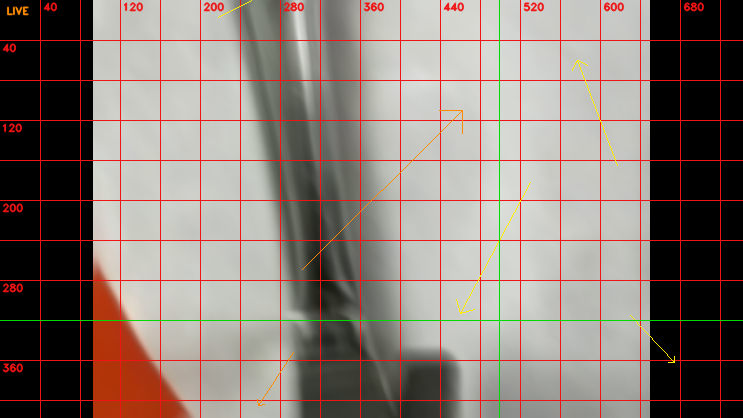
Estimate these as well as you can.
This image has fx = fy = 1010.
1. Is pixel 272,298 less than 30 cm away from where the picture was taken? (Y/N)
Y
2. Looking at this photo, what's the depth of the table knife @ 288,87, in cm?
15.6 cm
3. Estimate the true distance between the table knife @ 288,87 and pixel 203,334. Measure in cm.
4.3 cm
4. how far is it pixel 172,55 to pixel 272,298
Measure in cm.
4.0 cm
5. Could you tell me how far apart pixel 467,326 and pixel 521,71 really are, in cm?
4.2 cm
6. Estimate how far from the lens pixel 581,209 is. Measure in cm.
15.7 cm
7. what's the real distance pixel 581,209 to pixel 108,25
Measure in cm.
7.5 cm
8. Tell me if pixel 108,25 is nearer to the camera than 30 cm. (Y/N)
Y
